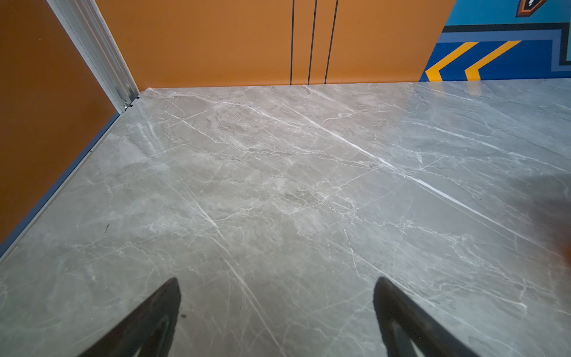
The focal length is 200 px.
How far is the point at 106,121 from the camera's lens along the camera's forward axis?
14.41 inches

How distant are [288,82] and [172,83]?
23.8 centimetres

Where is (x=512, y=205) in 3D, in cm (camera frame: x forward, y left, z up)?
(21.0, -24.4, -2.9)

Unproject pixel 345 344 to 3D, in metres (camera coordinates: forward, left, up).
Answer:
(0.139, -0.045, -0.110)

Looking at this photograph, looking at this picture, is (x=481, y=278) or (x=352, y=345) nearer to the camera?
(x=352, y=345)

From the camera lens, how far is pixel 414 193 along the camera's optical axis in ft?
0.73

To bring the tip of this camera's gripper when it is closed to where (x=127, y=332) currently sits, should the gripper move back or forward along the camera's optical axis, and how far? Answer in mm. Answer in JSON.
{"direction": "back", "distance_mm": 32}

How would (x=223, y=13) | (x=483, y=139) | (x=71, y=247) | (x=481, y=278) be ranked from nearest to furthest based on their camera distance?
(x=481, y=278) → (x=71, y=247) → (x=483, y=139) → (x=223, y=13)

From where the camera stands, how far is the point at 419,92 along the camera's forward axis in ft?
1.20

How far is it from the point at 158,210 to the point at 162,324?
0.515 ft

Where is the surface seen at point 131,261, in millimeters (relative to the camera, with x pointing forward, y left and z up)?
(178, 132, -72)

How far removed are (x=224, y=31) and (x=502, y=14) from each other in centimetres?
49.6

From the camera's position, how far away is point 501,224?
0.20 m

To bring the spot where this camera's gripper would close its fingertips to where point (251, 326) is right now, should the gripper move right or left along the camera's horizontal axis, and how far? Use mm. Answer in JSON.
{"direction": "left", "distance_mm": 20}

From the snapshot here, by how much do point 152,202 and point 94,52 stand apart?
1.016 feet

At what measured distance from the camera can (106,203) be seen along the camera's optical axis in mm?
218

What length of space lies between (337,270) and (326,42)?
37.2cm

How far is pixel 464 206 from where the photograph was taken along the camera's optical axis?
0.21 m

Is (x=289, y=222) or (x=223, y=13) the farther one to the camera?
(x=223, y=13)

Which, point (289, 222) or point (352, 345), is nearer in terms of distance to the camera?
point (352, 345)

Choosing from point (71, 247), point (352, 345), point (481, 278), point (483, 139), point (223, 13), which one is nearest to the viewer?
point (352, 345)

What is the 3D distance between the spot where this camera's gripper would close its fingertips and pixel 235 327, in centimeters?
8.1

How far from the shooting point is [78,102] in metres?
0.32

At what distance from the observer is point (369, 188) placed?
8.91 inches

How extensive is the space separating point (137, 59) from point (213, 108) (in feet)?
0.63

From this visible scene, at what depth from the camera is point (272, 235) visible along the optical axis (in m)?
0.19

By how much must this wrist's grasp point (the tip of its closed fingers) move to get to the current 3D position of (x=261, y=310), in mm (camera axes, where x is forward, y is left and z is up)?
(59, 14, -45)
